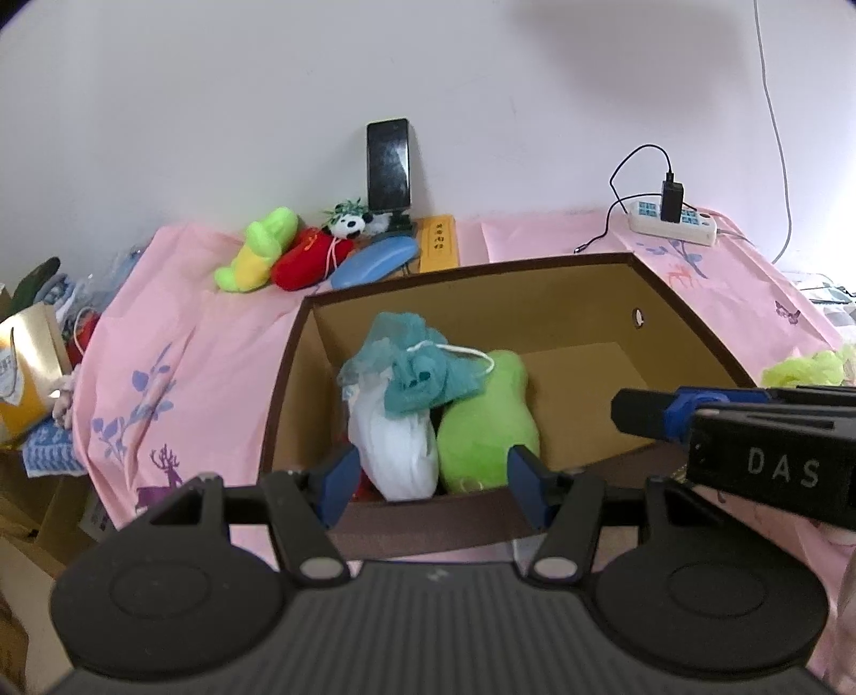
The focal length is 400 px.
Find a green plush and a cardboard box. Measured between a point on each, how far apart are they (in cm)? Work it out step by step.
Green plush: at (480, 428), depth ~ 25.3 cm
Cardboard box: at (593, 326), depth ~ 39.9 cm
Offset in the image plane ~ 15.5 cm
Depth offset = 39.9 - 25.3 = 14.6 cm
Straight-line distance = sqrt(offset in the image plane**2 + depth offset**2) = sqrt(15.5**2 + 14.6**2) = 21.3 cm
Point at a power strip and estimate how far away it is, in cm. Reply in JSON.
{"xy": [696, 228], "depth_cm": 56.3}
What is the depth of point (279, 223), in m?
0.603
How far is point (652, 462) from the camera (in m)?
0.199
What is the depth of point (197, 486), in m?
0.083
